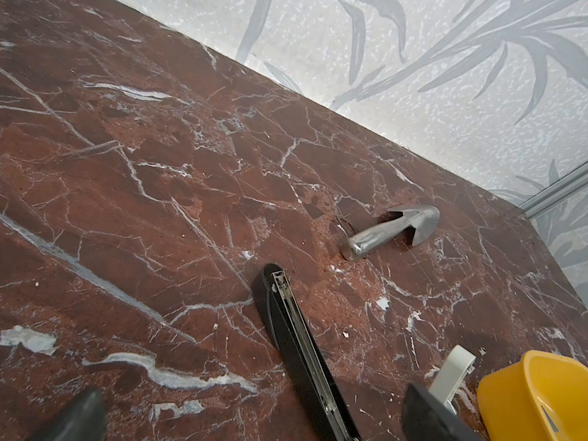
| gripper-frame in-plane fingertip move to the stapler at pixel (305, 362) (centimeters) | right by 4.4, then down by 11.9 |
